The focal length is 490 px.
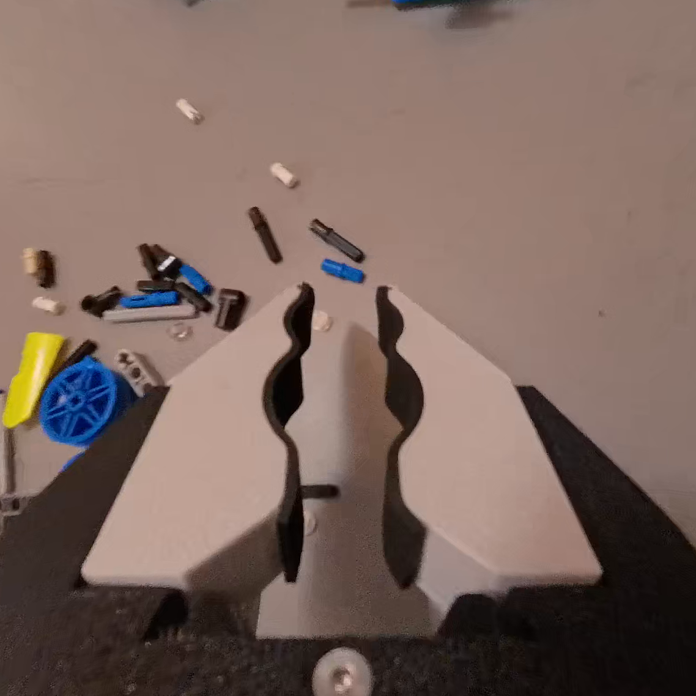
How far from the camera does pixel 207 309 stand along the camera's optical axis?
0.192 metres

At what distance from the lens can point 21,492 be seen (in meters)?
0.184

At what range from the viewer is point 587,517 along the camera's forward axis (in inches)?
2.83

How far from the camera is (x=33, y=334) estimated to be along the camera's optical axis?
0.198m

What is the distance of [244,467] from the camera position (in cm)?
7.9

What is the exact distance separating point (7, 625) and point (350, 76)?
0.693 ft

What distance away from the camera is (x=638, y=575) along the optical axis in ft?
0.212

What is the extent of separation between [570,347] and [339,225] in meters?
0.094

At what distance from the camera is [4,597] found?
0.201 ft

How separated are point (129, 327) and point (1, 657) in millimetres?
158

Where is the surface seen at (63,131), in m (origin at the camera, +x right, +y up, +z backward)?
(-0.134, 0.103, -0.230)

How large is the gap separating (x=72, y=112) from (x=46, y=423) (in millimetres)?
150

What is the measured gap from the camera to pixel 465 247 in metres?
0.178

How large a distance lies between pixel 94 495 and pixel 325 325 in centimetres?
11.4

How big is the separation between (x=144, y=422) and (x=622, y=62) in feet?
0.671

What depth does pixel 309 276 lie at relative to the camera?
18.8 centimetres

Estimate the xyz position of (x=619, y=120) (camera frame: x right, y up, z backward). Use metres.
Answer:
(0.097, 0.083, -0.177)

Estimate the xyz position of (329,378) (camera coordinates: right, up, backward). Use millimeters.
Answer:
(-7, -10, -178)
